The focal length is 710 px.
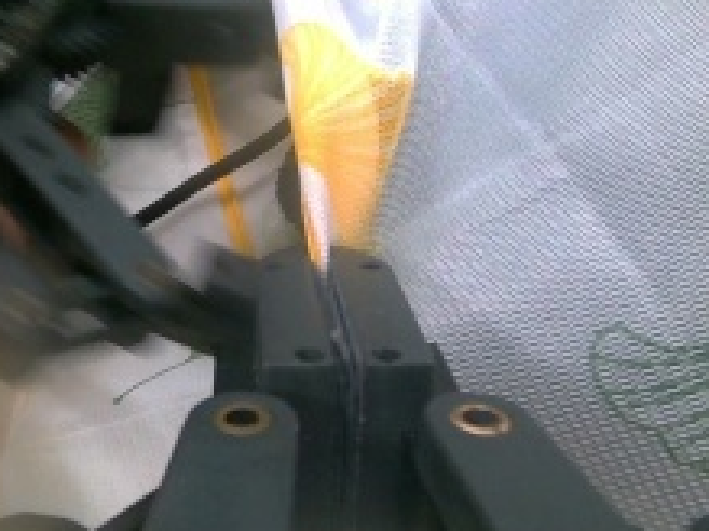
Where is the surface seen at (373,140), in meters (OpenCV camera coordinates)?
(0.003, -0.025, 0.144)

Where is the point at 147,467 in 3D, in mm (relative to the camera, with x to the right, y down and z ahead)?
(-62, 61, 204)

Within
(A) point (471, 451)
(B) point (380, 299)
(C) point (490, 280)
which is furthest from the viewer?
(C) point (490, 280)

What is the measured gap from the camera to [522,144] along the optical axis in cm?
14.8

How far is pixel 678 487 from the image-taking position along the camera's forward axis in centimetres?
11.3

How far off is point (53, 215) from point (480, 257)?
0.270ft

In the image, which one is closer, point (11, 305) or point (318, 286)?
point (318, 286)

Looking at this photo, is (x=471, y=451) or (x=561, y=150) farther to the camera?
(x=561, y=150)

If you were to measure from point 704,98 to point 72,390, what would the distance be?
7.36 inches

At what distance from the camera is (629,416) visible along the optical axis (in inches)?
4.70

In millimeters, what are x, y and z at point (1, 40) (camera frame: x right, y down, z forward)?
(-70, -45, 131)

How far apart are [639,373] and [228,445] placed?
0.079 m

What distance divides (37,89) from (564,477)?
0.123 metres

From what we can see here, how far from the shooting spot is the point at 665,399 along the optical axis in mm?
118

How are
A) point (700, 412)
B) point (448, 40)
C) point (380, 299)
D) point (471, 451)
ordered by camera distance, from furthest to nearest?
point (448, 40)
point (700, 412)
point (380, 299)
point (471, 451)

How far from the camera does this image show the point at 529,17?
159mm

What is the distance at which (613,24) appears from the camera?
14.6cm

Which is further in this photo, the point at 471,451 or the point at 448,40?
the point at 448,40

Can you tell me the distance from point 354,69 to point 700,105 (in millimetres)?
62

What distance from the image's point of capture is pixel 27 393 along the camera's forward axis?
8.66 inches

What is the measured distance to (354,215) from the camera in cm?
13.8

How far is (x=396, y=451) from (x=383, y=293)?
0.076ft

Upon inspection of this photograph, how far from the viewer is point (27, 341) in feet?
0.412
